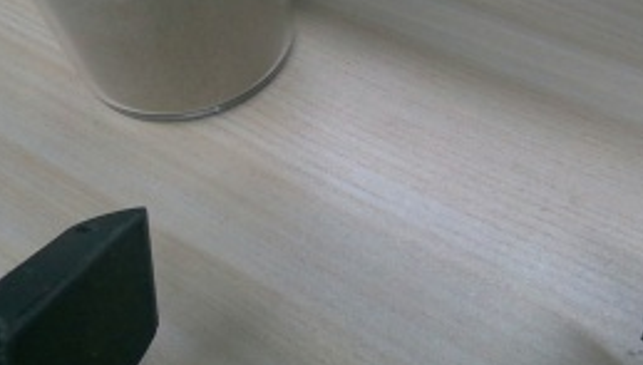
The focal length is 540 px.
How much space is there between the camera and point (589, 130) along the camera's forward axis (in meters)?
0.156

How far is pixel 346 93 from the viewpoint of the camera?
0.170 m

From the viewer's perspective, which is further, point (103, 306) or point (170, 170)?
point (170, 170)

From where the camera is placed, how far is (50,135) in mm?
169

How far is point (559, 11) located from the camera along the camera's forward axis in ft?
0.604

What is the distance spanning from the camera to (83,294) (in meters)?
0.069

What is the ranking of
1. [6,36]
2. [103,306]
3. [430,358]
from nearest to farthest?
[103,306], [430,358], [6,36]

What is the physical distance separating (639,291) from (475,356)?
45 mm

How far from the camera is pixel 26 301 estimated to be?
0.062m

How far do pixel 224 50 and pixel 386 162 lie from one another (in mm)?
56

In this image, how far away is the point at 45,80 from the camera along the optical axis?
182mm

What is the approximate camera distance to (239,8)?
0.490 feet

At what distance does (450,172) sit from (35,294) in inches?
4.44

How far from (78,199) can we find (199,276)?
0.045 metres

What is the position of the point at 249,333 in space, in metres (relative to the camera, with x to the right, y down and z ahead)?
(-0.017, 0.036, 0.130)

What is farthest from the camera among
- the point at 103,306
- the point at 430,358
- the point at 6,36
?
the point at 6,36

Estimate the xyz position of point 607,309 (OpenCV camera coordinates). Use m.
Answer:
(0.070, 0.031, 0.127)

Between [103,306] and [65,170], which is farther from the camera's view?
[65,170]

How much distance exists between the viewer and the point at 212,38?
0.150m

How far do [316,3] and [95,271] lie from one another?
14.6 centimetres

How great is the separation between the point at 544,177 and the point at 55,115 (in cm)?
14.9

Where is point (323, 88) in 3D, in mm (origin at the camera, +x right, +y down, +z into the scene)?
(1, -30, 172)
